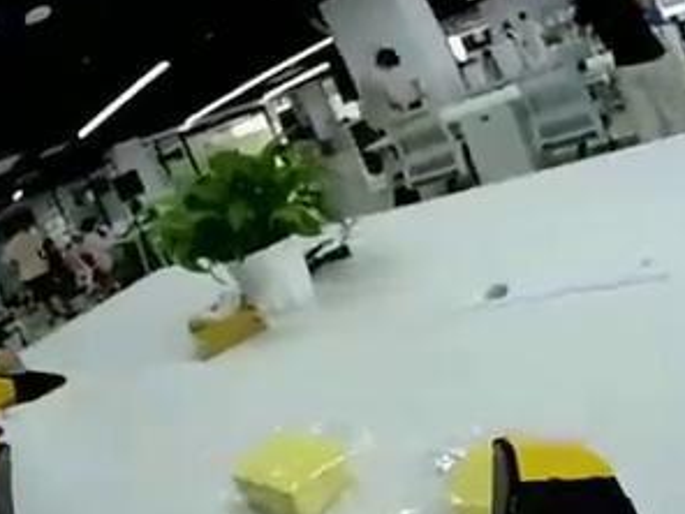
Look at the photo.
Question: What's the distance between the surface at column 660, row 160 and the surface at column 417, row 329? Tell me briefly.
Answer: Close to 0.63 metres.

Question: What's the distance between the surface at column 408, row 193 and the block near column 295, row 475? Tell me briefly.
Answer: Close to 3.65 metres.

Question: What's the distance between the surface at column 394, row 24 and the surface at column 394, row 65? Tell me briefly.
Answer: Close to 0.50 metres.

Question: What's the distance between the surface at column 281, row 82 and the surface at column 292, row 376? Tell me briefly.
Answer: Close to 5.47 metres.

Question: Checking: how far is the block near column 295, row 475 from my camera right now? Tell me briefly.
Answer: Roughly 0.39 metres from the viewpoint.

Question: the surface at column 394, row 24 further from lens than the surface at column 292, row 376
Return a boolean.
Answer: true

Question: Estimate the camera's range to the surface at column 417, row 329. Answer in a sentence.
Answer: The camera is 0.65 metres from the surface at column 417, row 329.

